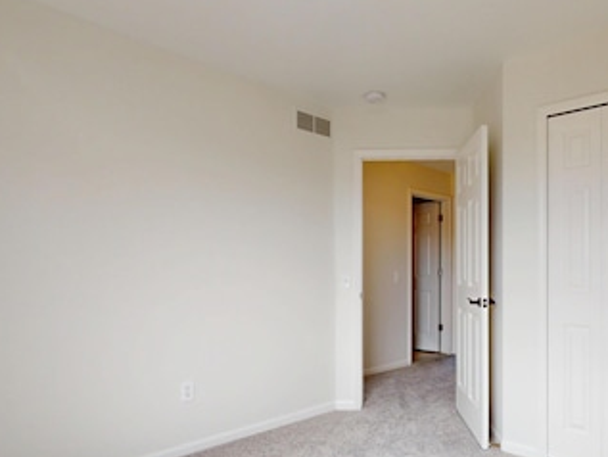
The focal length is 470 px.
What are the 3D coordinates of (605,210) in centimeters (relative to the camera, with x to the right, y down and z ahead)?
(162, -10, 235)

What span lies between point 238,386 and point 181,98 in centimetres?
186

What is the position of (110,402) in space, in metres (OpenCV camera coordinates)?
(-1.02, 0.95, 2.61)

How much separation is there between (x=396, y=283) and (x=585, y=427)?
2899 mm

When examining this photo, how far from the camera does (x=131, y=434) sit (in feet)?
8.72

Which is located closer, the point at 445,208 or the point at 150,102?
the point at 150,102

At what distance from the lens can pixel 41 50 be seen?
100.0 inches

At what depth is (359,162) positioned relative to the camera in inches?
149

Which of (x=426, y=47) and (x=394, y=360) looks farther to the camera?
(x=394, y=360)

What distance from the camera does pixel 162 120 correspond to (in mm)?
2932

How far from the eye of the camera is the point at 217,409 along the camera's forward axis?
9.85 feet

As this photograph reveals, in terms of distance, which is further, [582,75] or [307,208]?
[307,208]

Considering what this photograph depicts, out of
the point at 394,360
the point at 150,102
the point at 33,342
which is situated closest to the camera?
the point at 33,342

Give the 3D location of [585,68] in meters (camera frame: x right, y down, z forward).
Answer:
(1.56, -0.87, 2.48)

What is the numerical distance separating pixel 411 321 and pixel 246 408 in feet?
8.73

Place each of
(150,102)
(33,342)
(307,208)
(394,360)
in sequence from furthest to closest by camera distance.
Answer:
(394,360)
(307,208)
(150,102)
(33,342)

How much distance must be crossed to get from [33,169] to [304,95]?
1844mm

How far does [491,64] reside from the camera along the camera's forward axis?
9.39ft

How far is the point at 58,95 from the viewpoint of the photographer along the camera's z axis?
2575 mm

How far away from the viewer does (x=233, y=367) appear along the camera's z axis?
310cm

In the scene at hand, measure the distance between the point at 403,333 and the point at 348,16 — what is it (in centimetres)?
363

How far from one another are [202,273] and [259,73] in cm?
136

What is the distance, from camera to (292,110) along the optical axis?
358cm
